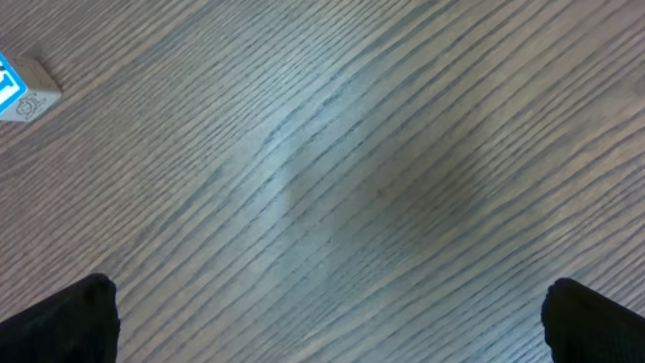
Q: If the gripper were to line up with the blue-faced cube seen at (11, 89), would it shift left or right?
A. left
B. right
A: A. left
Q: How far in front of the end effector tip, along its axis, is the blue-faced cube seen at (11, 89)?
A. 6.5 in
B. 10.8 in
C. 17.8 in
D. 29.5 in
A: A. 6.5 in
